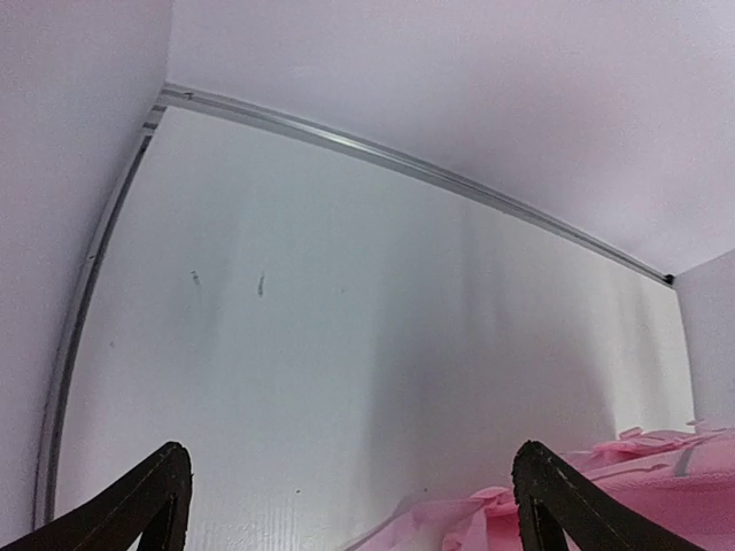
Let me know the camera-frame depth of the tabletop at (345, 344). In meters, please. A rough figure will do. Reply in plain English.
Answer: From where the picture was taken, the tabletop at (345, 344) is about 0.37 m away.
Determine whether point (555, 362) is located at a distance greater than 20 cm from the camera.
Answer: Yes.
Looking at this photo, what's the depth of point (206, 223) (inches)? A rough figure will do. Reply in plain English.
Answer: From where the picture was taken, point (206, 223) is about 14 in away.
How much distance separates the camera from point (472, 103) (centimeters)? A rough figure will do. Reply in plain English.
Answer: Along the camera's viewing axis, point (472, 103) is 43 cm out.
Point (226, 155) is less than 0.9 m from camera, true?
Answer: Yes.
